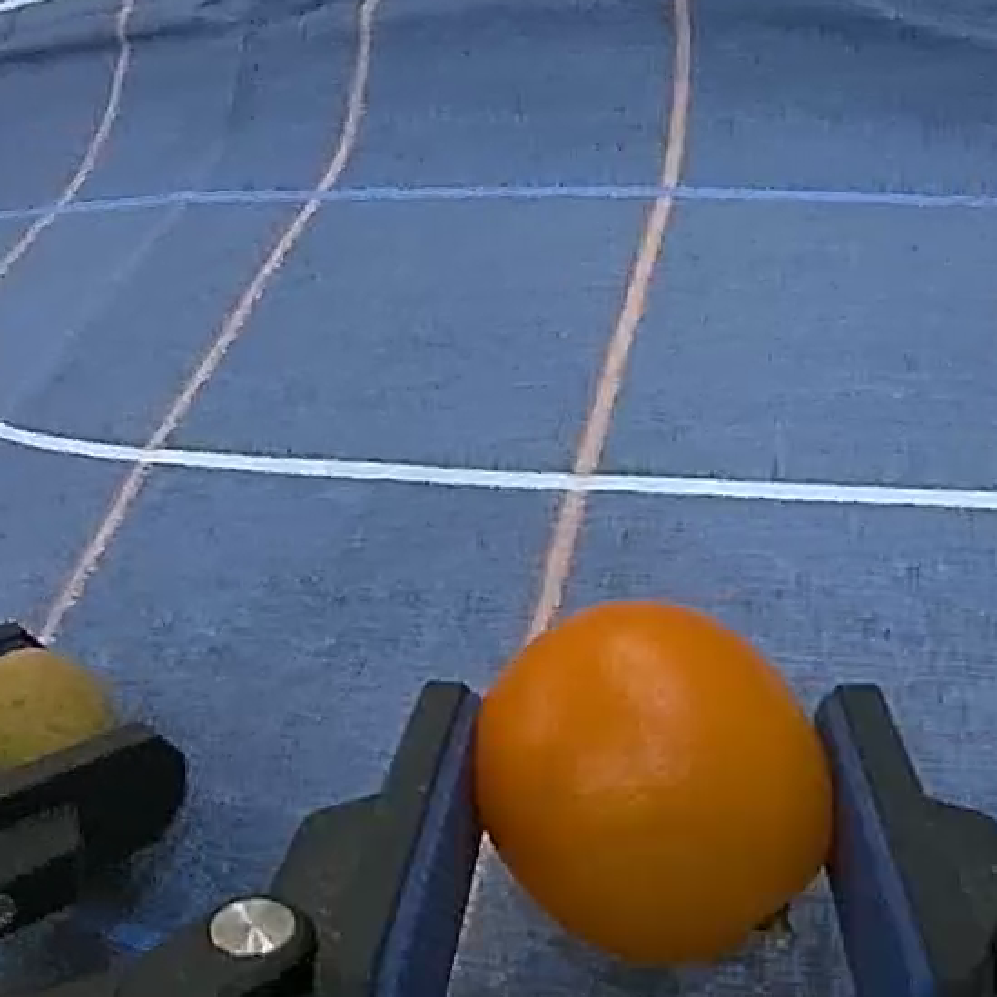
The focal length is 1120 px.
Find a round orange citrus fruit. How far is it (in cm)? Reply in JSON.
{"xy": [652, 770], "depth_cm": 10.0}
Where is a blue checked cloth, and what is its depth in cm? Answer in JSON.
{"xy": [198, 280], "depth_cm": 25.1}
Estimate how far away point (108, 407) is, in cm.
22.1
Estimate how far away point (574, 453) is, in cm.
19.6
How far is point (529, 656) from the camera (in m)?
0.114
